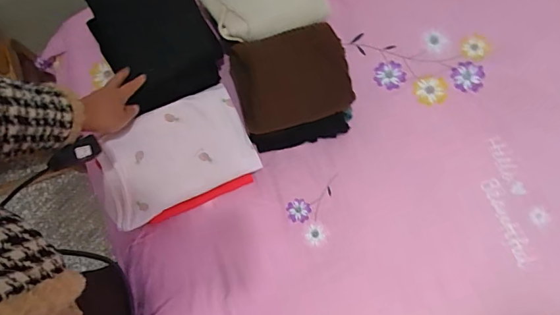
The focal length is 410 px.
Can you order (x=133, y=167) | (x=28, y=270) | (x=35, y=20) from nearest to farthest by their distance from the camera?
(x=28, y=270)
(x=133, y=167)
(x=35, y=20)

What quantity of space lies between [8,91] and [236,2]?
468 mm

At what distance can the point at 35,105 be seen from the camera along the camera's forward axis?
474 millimetres

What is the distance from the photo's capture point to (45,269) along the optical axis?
0.302m

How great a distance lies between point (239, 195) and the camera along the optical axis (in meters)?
0.780

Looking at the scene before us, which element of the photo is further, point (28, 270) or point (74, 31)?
point (74, 31)

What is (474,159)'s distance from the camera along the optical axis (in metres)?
0.791

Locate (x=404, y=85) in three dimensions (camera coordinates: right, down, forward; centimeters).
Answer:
(25.3, -14.5, 83.4)

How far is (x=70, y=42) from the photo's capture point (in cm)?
82.7

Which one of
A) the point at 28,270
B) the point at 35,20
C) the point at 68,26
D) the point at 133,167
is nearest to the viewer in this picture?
the point at 28,270

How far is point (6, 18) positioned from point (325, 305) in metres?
1.115

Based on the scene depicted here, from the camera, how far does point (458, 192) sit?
77.2cm

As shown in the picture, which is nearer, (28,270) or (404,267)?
(28,270)

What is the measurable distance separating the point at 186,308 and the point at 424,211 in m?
0.467

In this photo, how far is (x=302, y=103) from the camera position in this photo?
0.714 metres

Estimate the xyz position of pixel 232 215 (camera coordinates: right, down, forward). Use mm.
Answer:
(-89, 110, 773)

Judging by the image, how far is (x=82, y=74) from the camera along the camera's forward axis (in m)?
0.923

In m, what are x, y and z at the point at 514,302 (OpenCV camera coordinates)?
(0.417, 0.259, 0.733)

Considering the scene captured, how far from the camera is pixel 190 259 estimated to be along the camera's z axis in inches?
29.46

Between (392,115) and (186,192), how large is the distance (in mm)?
420

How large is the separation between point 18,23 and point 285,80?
0.877 m

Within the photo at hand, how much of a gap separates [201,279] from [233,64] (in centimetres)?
39.4

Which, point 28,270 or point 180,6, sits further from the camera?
point 180,6
